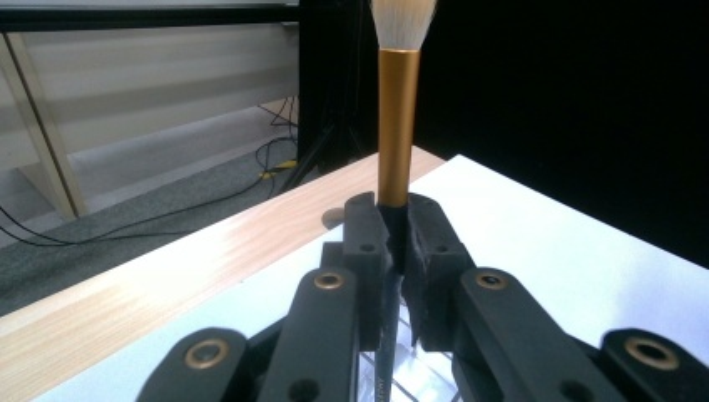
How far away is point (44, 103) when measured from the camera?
3.425 ft

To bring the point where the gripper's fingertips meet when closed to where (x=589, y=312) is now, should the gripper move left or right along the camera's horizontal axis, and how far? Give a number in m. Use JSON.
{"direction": "right", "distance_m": 0.215}

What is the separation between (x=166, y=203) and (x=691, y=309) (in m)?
1.543

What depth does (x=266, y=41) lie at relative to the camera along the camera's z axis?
60.80 inches

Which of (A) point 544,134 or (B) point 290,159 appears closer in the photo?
(A) point 544,134

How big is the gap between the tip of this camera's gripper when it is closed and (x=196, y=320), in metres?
0.226

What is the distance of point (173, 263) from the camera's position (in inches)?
13.63

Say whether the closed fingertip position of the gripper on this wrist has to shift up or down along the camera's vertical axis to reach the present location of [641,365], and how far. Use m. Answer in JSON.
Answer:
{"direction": "down", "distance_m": 0.017}

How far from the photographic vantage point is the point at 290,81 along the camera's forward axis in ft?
5.751

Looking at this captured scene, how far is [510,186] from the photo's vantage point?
1.706ft

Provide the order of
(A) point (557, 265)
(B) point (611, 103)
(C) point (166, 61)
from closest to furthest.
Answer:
(A) point (557, 265), (B) point (611, 103), (C) point (166, 61)

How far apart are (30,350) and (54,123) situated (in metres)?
1.119

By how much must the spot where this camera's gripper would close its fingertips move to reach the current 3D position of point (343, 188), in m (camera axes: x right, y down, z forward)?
(-0.025, -0.025, 0.382)

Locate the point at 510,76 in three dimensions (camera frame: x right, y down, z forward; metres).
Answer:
(0.461, -0.369, 1.068)

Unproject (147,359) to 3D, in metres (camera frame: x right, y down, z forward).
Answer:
(-0.142, 0.108, 0.247)

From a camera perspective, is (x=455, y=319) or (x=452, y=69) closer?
(x=455, y=319)

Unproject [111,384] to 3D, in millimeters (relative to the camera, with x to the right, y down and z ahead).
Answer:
(-156, 117, 230)

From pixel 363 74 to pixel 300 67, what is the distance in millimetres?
260

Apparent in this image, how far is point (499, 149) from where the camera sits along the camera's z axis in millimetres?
1177

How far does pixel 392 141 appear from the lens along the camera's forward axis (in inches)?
3.57

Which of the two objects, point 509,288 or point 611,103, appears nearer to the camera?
point 509,288

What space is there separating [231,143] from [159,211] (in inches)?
21.72

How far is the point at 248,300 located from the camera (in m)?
0.298

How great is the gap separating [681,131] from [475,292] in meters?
1.105

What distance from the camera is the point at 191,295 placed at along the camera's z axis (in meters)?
0.322

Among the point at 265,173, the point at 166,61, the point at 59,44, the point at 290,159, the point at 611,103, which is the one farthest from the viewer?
the point at 290,159

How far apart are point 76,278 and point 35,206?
39.7 centimetres
